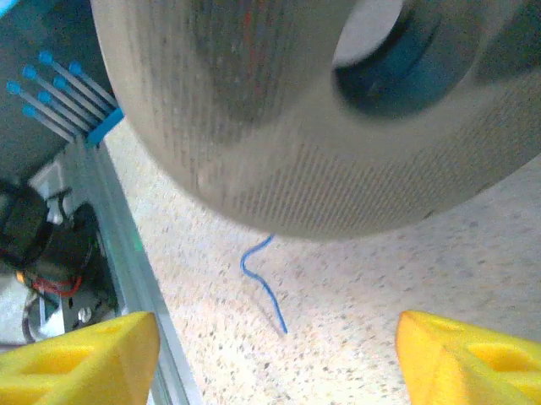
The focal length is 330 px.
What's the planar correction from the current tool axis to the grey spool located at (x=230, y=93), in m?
0.02 m to the left and 0.06 m up
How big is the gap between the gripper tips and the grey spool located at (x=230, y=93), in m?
About 0.08 m
